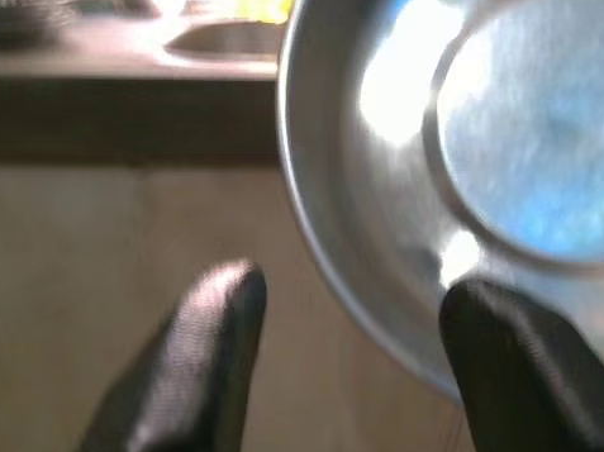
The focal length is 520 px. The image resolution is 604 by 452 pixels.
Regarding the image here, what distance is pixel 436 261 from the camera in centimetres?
14.8

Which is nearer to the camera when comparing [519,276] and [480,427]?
[480,427]

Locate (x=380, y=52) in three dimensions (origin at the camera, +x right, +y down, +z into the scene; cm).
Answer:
(2.5, -5.5, 16.3)

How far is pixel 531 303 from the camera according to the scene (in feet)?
0.26

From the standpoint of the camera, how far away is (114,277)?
1.912ft

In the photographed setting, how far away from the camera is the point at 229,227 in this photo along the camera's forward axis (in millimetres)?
550

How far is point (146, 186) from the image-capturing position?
1.727 feet

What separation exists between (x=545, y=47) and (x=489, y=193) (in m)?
0.05

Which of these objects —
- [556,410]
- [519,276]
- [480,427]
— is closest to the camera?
[556,410]

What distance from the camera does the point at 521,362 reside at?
0.228 feet

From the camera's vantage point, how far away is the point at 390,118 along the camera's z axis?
16.1 cm

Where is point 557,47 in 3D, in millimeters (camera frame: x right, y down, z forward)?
(76, -53, 151)

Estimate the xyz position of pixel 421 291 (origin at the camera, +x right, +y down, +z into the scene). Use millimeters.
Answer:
(34, 19, 145)

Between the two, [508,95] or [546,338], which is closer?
[546,338]

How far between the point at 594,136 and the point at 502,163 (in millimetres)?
27

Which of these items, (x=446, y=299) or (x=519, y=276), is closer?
(x=446, y=299)

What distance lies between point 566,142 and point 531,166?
12mm

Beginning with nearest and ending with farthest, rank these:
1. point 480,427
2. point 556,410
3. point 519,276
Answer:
point 556,410 < point 480,427 < point 519,276

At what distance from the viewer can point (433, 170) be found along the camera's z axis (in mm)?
158

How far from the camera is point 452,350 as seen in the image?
3.88 inches

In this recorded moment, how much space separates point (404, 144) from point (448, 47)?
3.4 centimetres

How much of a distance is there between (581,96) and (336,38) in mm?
74
